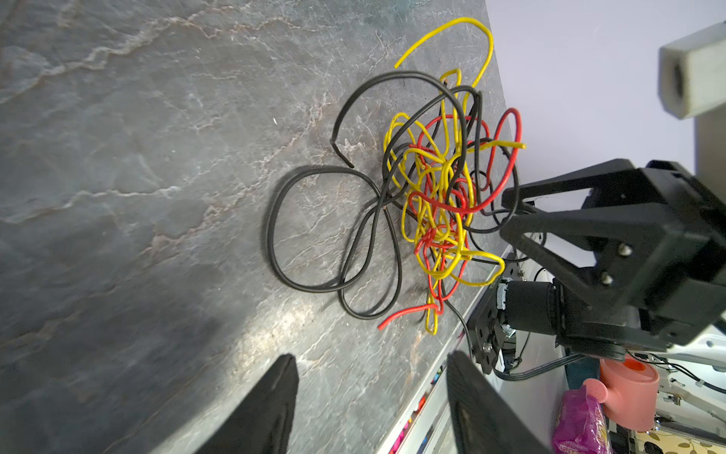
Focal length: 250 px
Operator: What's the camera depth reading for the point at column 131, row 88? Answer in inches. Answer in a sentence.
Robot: The point at column 131, row 88 lies at roughly 4.2in from the camera.
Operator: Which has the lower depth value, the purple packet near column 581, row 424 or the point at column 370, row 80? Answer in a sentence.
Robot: Weighing the purple packet near column 581, row 424 against the point at column 370, row 80 for camera distance, the nearer is the point at column 370, row 80.
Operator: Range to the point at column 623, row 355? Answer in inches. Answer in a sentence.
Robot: The point at column 623, row 355 has a depth from the camera of 9.9in.
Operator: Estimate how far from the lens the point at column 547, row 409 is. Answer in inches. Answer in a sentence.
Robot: The image puts the point at column 547, row 409 at a depth of 19.2in.
